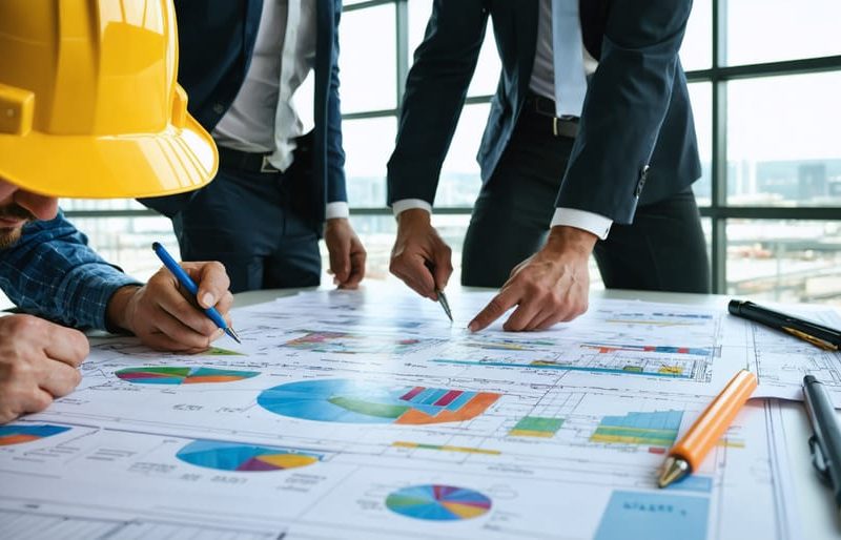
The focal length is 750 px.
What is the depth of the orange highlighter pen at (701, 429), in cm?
64.8
